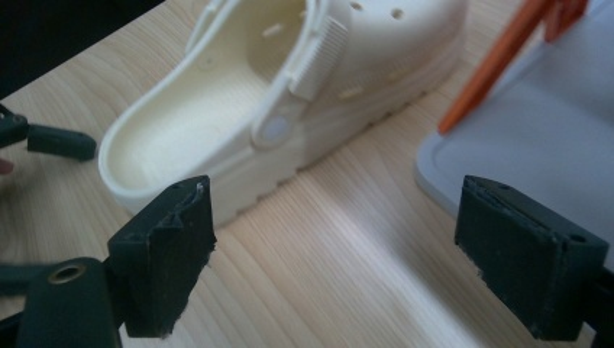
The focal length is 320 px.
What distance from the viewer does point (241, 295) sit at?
180 mm

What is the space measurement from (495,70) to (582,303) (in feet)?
0.462

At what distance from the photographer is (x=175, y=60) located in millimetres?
287

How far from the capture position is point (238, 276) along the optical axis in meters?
0.185

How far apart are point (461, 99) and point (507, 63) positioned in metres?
0.030

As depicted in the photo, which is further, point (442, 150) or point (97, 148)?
point (97, 148)

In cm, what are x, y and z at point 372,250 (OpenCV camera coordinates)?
(3.8, 4.3, 17.8)

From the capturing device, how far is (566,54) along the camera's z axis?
0.681 ft

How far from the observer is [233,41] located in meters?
0.198

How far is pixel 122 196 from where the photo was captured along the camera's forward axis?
6.41 inches

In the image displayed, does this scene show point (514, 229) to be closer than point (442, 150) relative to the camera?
Yes

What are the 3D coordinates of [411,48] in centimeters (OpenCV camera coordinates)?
(6.0, -7.1, 17.9)

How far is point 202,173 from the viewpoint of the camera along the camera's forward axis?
0.533ft

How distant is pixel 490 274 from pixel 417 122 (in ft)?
0.481

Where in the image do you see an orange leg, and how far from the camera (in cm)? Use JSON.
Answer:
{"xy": [500, 65], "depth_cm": 16.8}

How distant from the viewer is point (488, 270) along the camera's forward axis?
0.081 meters

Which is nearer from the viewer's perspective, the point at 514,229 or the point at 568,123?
the point at 514,229

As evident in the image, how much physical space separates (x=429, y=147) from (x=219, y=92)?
0.139 m
